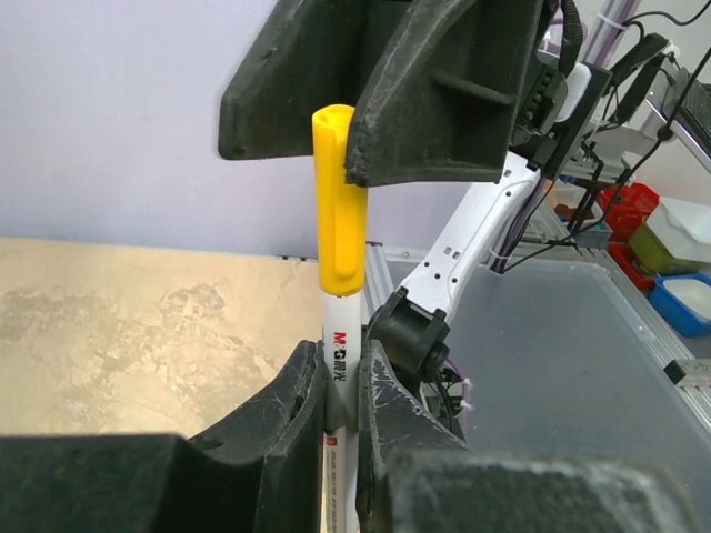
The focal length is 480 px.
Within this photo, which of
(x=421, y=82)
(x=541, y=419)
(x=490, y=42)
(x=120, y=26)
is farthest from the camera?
(x=541, y=419)

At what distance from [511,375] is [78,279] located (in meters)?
0.606

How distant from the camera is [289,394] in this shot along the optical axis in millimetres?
98

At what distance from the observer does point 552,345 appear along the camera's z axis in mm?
735

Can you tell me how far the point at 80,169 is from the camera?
26.45 inches

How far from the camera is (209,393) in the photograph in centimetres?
55.1

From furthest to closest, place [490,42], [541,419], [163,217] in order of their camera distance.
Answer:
[163,217]
[541,419]
[490,42]

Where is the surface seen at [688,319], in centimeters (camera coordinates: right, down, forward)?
(161.8, 25.6, 225.5)

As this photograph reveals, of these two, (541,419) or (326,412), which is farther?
(541,419)

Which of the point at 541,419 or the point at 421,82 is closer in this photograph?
the point at 421,82

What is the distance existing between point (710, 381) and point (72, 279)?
0.956 m

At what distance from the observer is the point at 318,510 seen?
9.4 centimetres

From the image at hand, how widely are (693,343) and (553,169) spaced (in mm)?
2274

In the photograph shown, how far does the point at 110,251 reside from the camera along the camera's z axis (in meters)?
0.696

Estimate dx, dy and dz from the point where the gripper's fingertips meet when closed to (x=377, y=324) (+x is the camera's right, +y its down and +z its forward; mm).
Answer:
(26, 37, 361)

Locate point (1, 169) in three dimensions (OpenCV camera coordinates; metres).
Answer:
(-0.477, -0.131, 0.655)

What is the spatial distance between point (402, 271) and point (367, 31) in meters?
0.660

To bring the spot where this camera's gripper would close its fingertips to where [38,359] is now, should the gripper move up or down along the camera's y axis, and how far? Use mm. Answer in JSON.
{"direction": "down", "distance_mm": 78}

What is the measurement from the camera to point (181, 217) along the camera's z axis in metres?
0.740

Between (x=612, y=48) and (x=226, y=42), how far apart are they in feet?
1.650

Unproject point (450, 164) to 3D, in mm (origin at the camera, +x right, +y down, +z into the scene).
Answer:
(27, -28, 134)

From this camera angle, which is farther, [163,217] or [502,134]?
[163,217]

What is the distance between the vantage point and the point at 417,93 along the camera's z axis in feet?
0.334

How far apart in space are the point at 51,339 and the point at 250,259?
0.934 feet

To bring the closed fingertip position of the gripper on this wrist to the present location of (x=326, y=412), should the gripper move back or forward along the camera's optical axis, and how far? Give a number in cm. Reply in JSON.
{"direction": "back", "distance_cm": 3.2}

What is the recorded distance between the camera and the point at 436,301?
19.70 inches

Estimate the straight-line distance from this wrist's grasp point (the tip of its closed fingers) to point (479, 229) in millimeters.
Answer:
383
